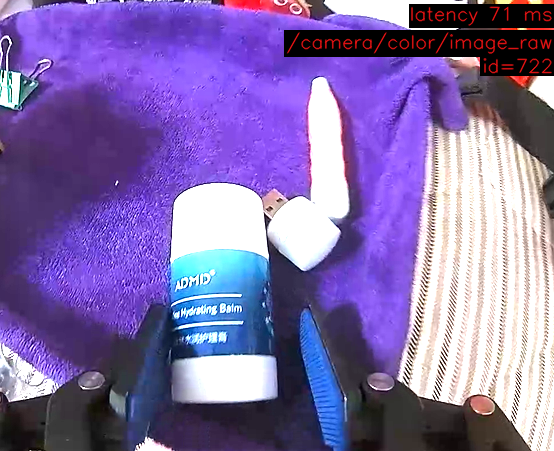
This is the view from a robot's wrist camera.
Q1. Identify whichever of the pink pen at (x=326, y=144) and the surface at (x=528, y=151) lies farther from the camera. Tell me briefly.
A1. The surface at (x=528, y=151) is the more distant one.

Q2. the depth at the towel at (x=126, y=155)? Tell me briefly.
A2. Looks like 17.3 centimeters.

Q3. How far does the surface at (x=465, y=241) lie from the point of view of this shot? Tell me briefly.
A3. Around 16.1 centimeters.

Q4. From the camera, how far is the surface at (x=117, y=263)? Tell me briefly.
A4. Roughly 14.6 centimeters from the viewpoint.

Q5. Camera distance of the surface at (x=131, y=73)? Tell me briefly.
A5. Maybe 20.1 centimeters.

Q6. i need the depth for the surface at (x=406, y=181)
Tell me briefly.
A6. It's 13.6 centimeters away.

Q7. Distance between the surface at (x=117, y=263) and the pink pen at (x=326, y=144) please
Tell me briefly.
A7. Around 11.2 centimeters, point to point.

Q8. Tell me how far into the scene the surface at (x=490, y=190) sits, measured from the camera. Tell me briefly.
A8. I'd say 17.7 centimeters.

